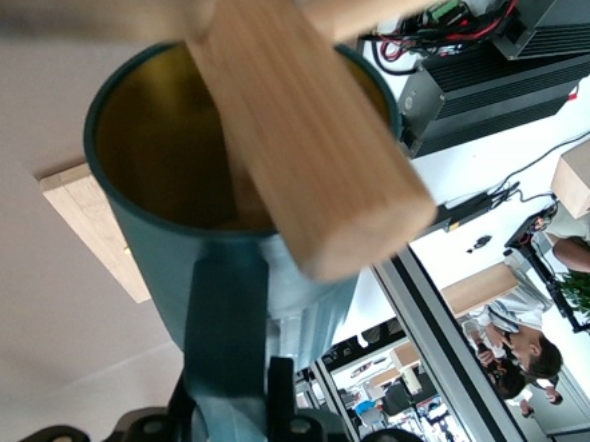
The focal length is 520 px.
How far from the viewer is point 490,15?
531 millimetres

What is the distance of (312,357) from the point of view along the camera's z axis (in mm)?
166

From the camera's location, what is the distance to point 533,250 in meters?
1.572

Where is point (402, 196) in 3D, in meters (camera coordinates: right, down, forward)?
(0.015, -0.004, 0.076)

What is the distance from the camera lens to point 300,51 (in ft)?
0.289

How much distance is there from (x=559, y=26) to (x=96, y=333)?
2.463 ft

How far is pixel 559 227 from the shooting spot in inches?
69.29

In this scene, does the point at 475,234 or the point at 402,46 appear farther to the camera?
the point at 475,234

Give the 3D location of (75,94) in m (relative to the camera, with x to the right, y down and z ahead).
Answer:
(-0.174, -0.101, 0.399)

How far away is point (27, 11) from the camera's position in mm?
68

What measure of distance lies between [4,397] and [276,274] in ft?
3.105

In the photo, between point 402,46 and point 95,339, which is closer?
point 402,46

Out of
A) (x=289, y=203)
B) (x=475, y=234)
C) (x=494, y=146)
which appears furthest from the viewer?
(x=475, y=234)

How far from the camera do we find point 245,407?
4.55 inches

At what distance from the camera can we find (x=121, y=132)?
13.7cm

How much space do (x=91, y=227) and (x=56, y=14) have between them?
496mm

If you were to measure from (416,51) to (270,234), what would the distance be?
1.587 ft

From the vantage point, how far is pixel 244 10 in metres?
0.094

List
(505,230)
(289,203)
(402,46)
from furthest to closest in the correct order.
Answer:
1. (505,230)
2. (402,46)
3. (289,203)

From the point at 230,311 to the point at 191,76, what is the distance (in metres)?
0.077

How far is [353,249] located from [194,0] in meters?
0.053

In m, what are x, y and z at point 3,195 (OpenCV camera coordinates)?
(-0.265, -0.023, 0.457)

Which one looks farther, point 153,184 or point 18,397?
point 18,397
